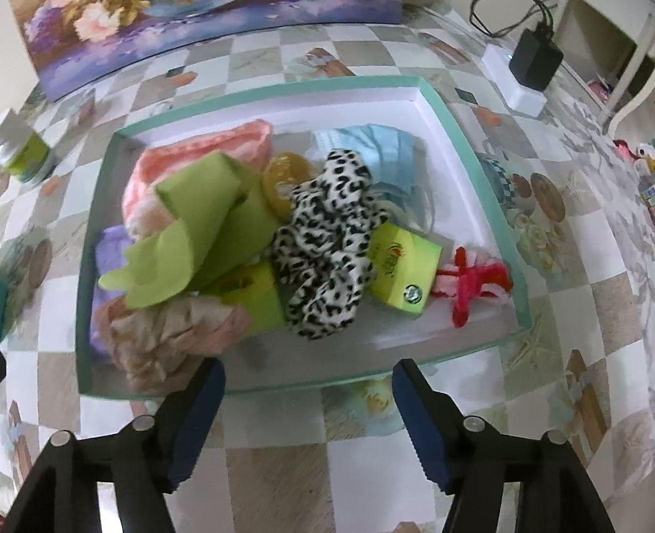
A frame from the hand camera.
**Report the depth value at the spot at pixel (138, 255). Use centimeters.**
15.0 centimetres.

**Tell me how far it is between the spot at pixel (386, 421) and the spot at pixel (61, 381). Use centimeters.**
24.6 centimetres.

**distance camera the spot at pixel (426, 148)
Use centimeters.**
23.4 centimetres.

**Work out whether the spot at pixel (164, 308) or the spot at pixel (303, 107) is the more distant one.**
The spot at pixel (303, 107).

